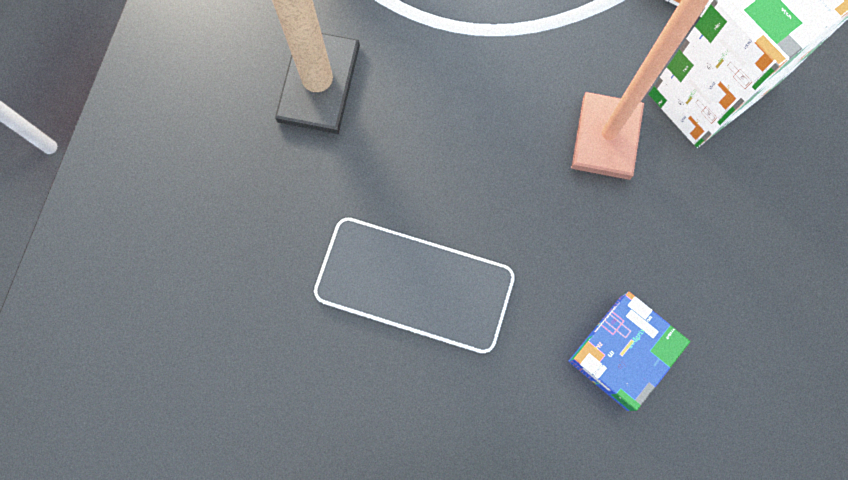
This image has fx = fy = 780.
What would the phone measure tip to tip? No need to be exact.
about 155 millimeters
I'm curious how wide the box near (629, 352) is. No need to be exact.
about 63 millimeters
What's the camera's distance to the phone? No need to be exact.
about 654 millimeters
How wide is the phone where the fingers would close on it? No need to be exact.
about 75 millimeters
